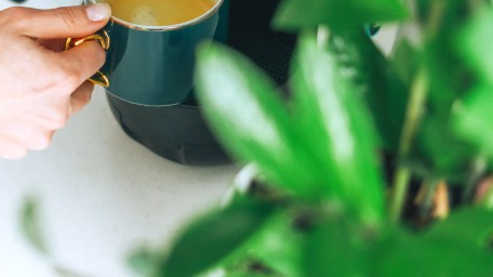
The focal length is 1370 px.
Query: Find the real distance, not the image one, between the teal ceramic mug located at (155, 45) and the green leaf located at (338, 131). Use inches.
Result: approx. 10.1 inches
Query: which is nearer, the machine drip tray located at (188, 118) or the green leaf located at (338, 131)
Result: the green leaf
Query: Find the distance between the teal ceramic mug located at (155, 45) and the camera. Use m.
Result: approx. 0.764 meters
